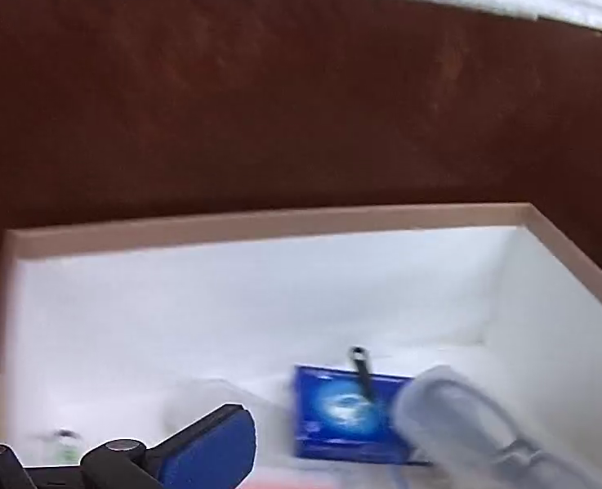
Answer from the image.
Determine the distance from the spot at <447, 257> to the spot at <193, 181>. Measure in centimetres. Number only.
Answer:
16.3
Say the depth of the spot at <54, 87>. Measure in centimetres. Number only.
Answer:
25.8
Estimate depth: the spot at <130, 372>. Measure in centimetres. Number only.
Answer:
34.1
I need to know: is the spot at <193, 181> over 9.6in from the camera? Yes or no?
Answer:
yes
